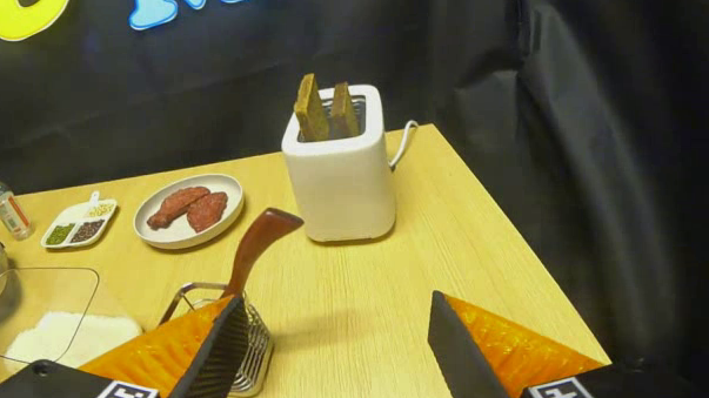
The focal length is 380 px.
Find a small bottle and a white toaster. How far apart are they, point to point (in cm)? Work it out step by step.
Small bottle: pixel (22, 230), depth: about 21.9 cm
White toaster: pixel (336, 169), depth: about 16.3 cm
Gap in the image plane: about 26.2 cm
Depth gap = 21.9 - 16.3 = 5.6 cm
Total distance = sqrt(gap in the image plane^2 + depth gap^2) = sqrt(26.2^2 + 5.6^2) = 26.8 cm
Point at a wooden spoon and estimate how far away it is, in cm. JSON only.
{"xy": [279, 222], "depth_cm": 10.2}
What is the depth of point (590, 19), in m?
0.241
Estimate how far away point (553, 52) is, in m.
0.280
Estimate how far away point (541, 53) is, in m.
0.290
